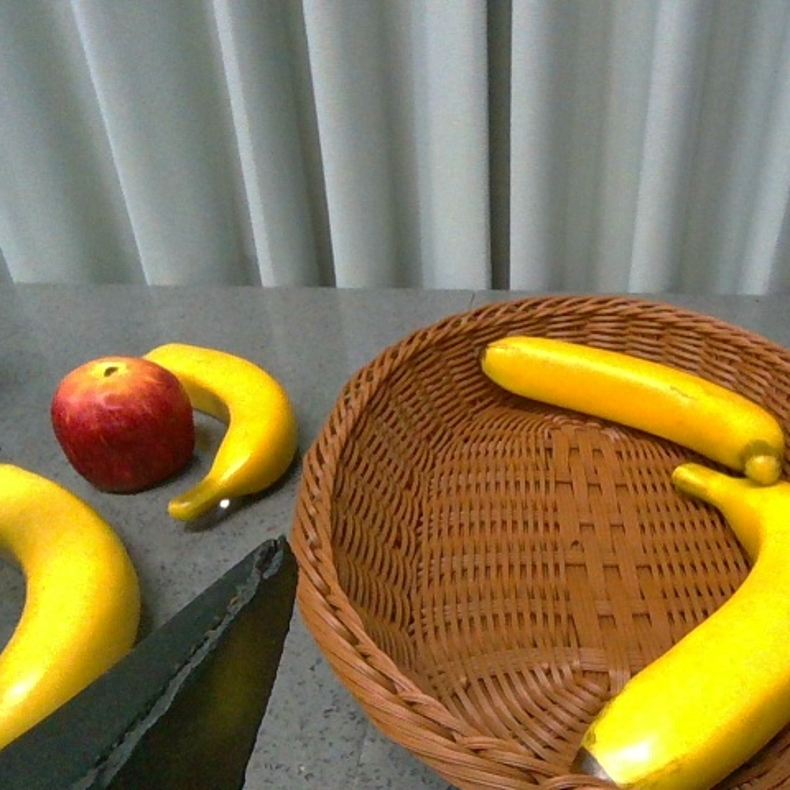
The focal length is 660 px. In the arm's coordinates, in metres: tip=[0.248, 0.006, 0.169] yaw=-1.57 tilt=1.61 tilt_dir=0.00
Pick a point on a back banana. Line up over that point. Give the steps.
Back banana: pixel (627, 395)
Going straight down, the gripper lands: below the picture
Gap right in the picture ≈ 0.069 m
Gap up in the picture ≈ 0.252 m
Picture right, in the arm's axes = (cos(yaw), sin(yaw)) = (cos(-1.57), sin(-1.57)) = (0.001, -1.000)
Picture up, in the arm's axes = (-sin(yaw), cos(yaw)) = (1.000, 0.001)
Move = gap right · picture right + gap up · picture up = 0.069 · (0.001, -1.000) + 0.252 · (1.000, 0.001) = (0.252, -0.069) m
Goal = tip + move = (0.248, 0.006) + (0.252, -0.069) = (0.500, -0.063) m
Distance to move = √(0.252² + (-0.069)²) = 0.261 m
Lined up to begin with (within 0.02 m)? 0.261 ≥ 0.02, so no
